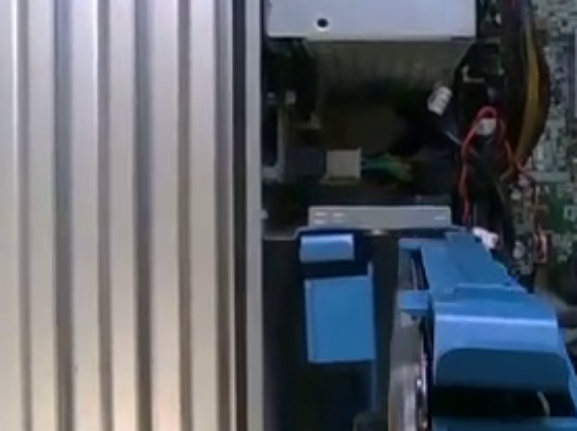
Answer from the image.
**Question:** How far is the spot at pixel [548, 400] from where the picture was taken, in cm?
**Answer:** 12.0 centimeters.

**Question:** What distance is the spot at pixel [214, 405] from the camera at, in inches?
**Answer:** 16.6 inches.

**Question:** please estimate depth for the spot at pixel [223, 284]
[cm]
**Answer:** 41.8 centimeters.

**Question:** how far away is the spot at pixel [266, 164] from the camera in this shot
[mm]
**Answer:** 267 millimeters.

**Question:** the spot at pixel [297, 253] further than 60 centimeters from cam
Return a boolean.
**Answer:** False

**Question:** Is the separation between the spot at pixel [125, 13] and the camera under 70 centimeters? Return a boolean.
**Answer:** True

